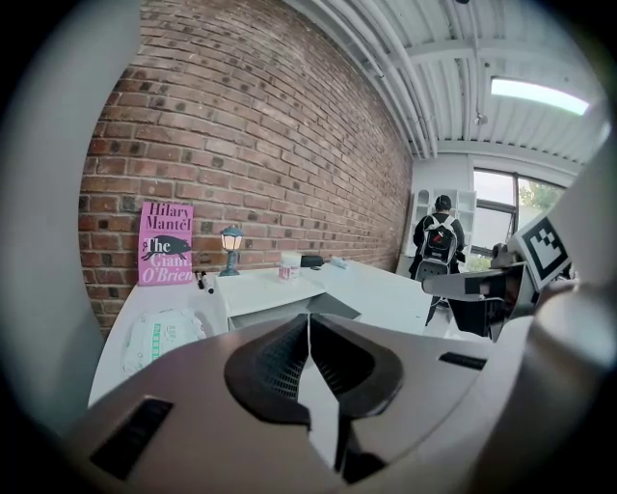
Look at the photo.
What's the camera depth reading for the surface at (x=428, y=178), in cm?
205.4 centimeters

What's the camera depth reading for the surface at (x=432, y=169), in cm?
198.8 centimeters

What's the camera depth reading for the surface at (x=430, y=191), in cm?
204.8 centimeters

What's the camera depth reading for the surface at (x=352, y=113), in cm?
83.7 centimeters

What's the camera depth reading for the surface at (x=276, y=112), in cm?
50.9 centimeters

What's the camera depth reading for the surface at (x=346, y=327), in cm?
7.5 centimeters

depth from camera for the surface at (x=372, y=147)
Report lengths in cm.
110.3 centimeters

